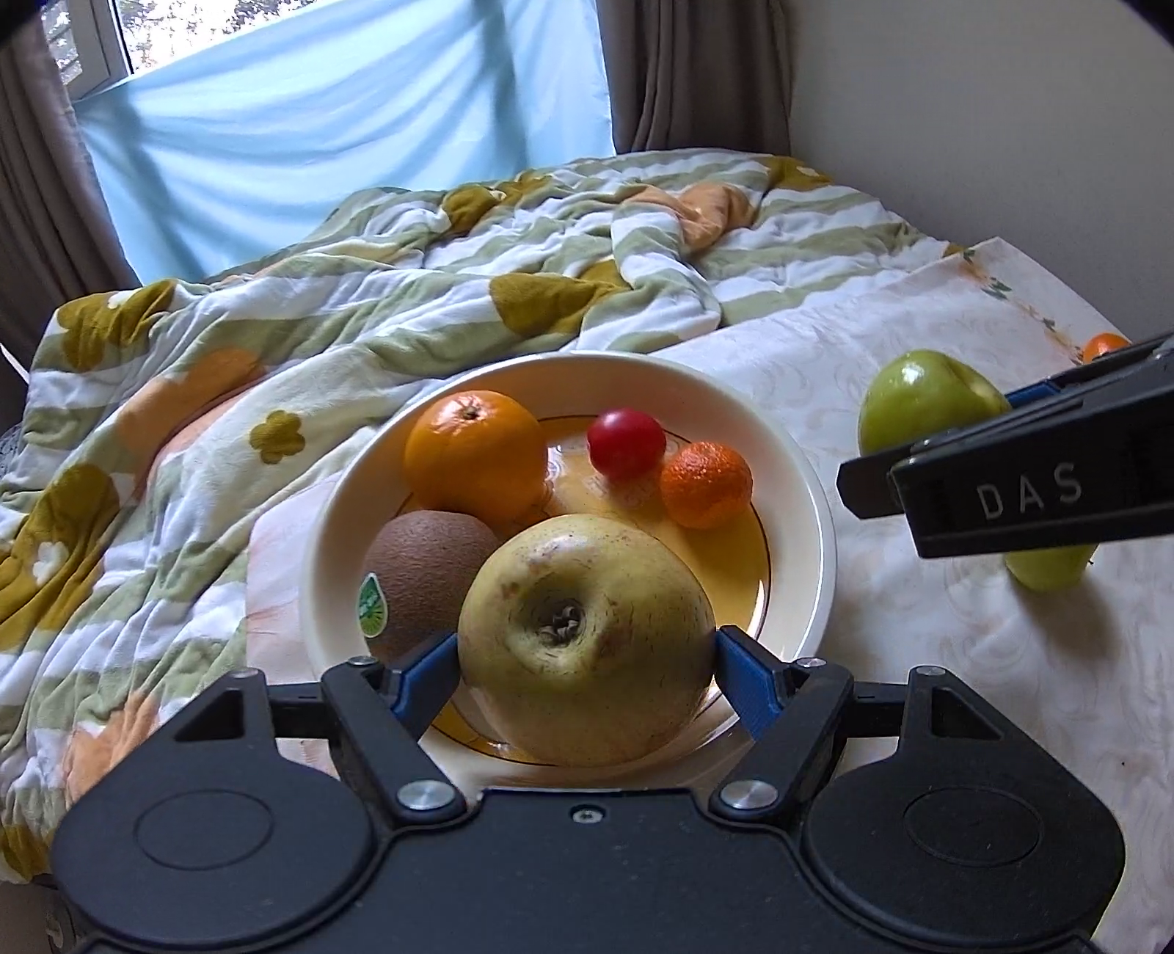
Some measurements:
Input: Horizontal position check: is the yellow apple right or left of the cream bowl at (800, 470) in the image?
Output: Left.
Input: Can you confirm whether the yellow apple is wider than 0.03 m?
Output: Yes.
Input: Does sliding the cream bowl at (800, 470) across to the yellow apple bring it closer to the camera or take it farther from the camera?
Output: Closer.
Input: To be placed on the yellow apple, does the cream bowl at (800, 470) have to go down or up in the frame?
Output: Down.
